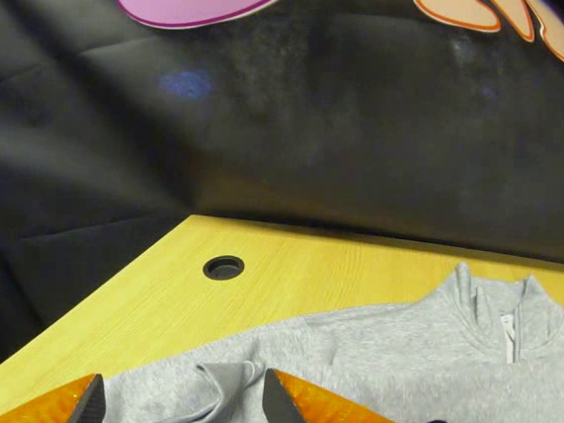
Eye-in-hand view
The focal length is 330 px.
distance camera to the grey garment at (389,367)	222 mm
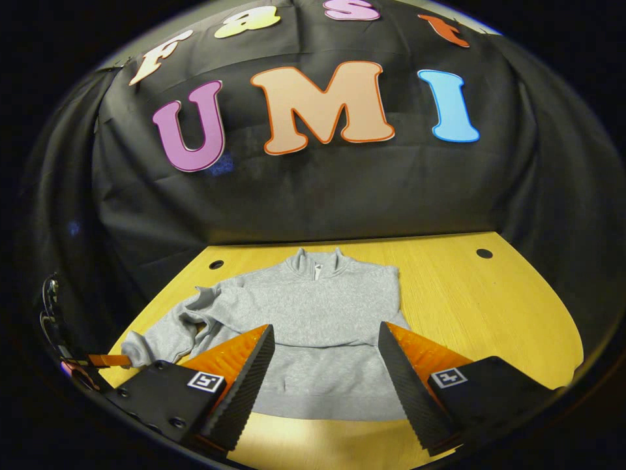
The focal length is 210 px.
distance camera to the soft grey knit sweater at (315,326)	348 mm
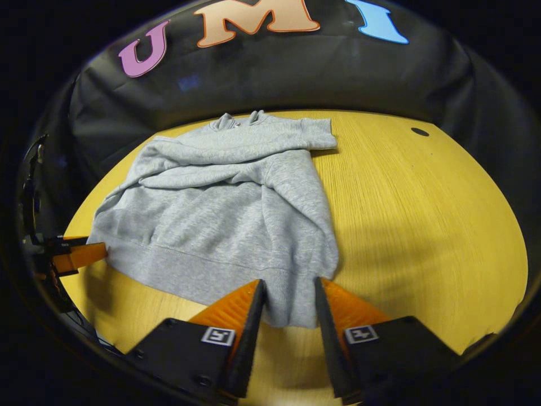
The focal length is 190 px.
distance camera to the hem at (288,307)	121 mm
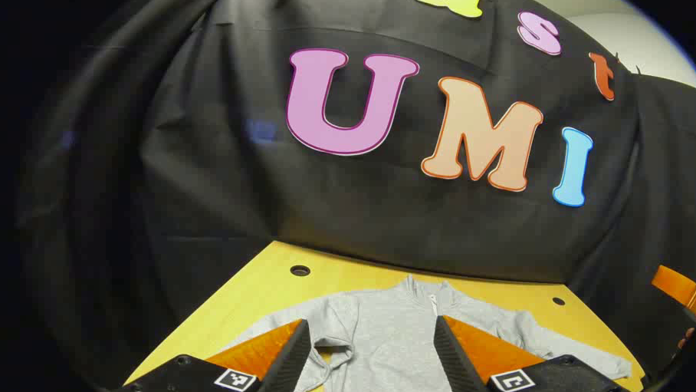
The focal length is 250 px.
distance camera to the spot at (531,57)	435 mm
